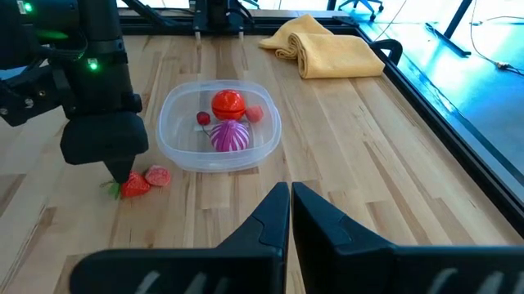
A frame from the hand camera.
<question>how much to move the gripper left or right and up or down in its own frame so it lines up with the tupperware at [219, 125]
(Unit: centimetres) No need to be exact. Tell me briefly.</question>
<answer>Go 8 cm left and 5 cm down.</answer>
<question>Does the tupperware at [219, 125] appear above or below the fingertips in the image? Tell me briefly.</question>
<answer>In the image, the tupperware at [219, 125] is above the fingertips.</answer>
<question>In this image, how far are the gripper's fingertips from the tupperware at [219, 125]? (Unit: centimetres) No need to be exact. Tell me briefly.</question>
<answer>Estimated at 31 cm.</answer>
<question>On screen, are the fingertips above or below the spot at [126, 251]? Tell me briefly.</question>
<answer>The fingertips appear above the spot at [126, 251] in the picture.</answer>
